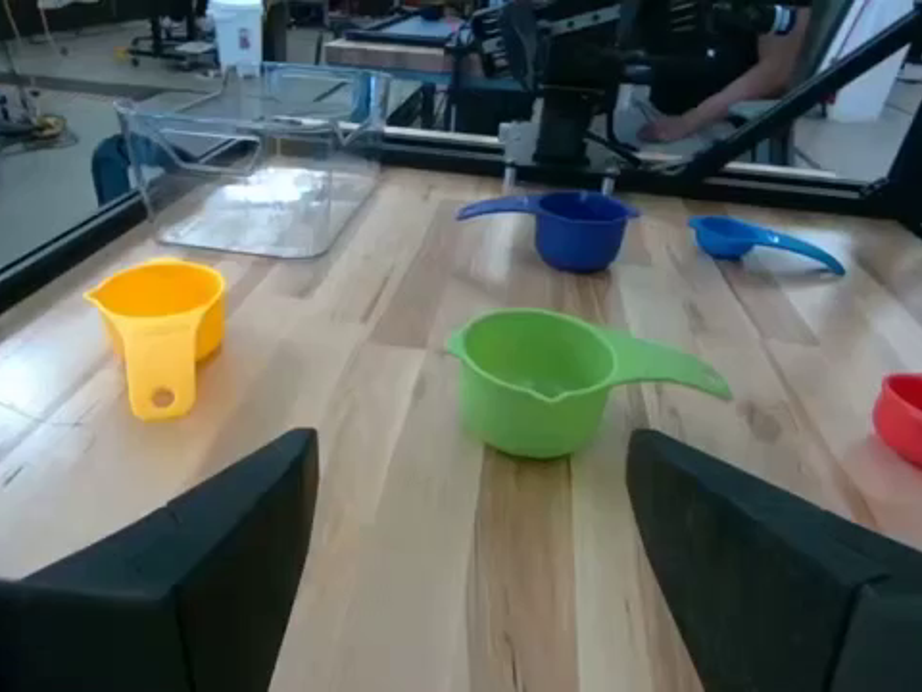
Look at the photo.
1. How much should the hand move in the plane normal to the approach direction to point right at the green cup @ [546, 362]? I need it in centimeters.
5.7 cm to the right; 7.0 cm down
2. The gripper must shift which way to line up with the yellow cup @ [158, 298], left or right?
left
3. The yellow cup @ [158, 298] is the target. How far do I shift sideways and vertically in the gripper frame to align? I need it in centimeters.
17.5 cm to the left; 4.5 cm down
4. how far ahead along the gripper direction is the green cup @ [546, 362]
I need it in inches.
9.0 in
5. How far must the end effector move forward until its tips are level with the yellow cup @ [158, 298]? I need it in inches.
10.7 in
